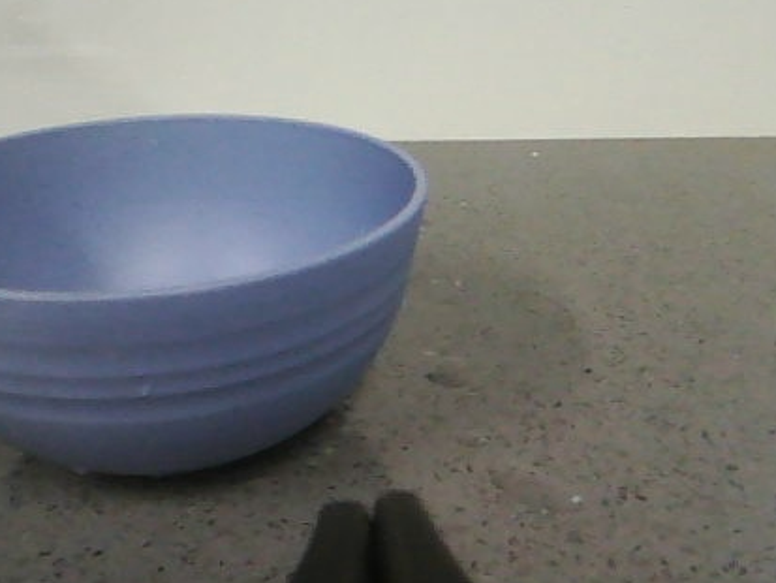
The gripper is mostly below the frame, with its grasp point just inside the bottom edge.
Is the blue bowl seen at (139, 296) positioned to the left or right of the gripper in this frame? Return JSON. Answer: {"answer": "left"}
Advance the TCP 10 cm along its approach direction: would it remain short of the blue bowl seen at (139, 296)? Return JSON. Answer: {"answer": false}
